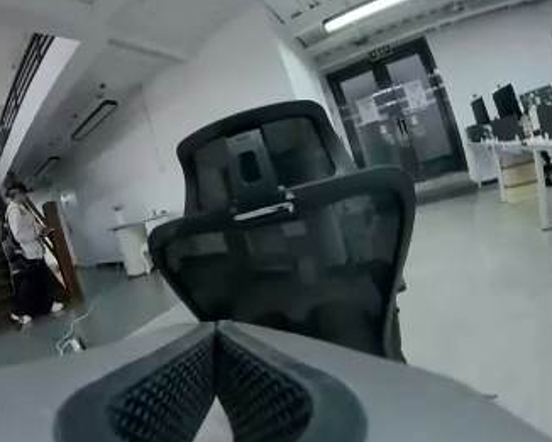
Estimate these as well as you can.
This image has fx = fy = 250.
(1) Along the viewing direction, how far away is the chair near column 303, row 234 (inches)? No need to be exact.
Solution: About 17 inches.
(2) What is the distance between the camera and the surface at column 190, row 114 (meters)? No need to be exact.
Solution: About 2.62 meters.
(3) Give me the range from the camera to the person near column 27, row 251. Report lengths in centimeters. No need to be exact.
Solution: About 218 centimeters.
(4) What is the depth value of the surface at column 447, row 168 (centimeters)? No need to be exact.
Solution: About 402 centimeters.
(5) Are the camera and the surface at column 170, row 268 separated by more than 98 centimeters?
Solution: No.
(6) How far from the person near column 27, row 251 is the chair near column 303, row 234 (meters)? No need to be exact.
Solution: About 3.48 meters.
